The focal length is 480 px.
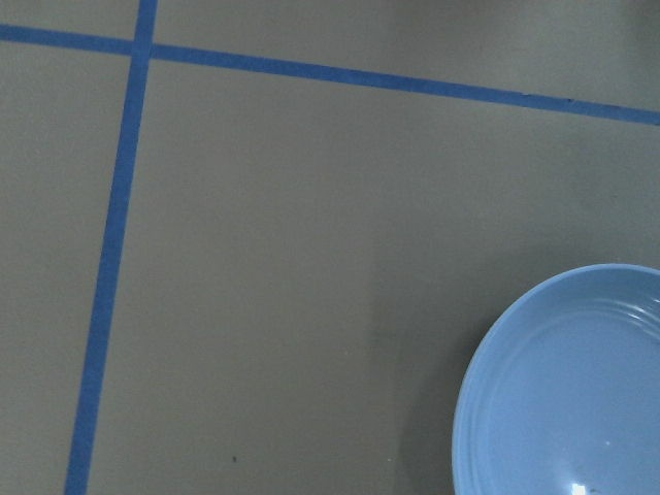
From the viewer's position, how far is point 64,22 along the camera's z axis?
265mm

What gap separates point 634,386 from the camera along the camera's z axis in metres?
0.27

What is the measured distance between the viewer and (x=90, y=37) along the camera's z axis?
266 millimetres

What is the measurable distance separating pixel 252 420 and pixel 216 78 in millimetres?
188

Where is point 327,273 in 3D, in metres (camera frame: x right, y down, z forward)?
(-0.002, 0.013, 0.263)

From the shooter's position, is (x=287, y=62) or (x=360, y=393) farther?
(x=287, y=62)

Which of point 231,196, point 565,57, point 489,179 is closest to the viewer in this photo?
point 231,196

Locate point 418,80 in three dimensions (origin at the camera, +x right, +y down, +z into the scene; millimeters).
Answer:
(54, -104, 293)

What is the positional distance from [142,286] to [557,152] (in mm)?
257

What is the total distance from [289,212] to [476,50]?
0.530 ft

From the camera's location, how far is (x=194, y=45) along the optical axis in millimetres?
274

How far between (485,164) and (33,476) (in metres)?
0.29

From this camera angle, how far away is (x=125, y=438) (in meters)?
0.23

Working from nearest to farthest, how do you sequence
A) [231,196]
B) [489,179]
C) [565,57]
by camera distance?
1. [231,196]
2. [489,179]
3. [565,57]

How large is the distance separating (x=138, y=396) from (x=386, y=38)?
0.25m

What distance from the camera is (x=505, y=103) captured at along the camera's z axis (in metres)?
0.30

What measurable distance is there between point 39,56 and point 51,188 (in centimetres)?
7.5

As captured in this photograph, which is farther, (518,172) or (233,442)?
(518,172)

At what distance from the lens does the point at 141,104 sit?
0.865 ft

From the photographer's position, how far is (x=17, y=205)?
0.801 feet

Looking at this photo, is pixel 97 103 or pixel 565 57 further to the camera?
pixel 565 57

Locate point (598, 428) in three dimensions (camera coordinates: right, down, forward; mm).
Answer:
(147, 98, 263)

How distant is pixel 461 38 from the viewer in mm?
304
